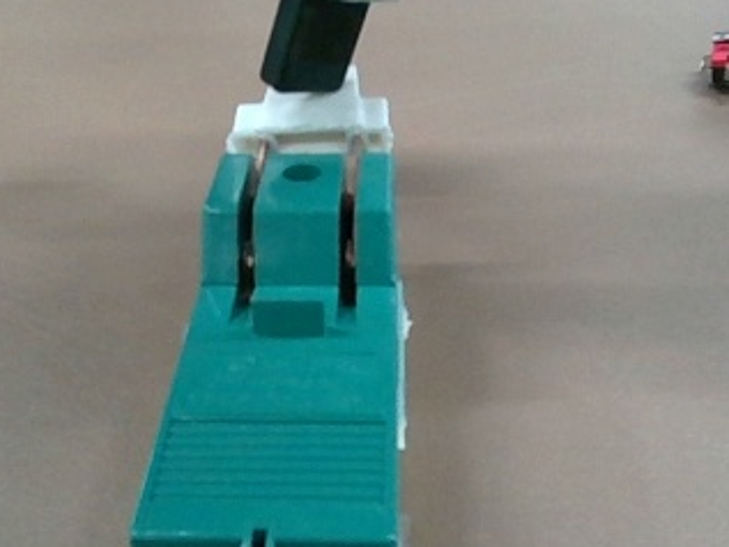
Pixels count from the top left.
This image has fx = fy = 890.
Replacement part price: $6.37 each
Question: Judging from the image, how far is the spot at x=550, y=472 from the spot at x=127, y=515? (in inches) Round it. Answer in a sentence.
Answer: The real-world distance between the spot at x=550, y=472 and the spot at x=127, y=515 is approximately 3 inches.

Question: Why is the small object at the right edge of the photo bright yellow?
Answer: It isn't yellow; the small object at the right edge is red and black.

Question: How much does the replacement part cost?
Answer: $6.37 each

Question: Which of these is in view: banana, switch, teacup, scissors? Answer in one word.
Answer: Switch

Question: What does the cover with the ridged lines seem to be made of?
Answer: Hard plastic

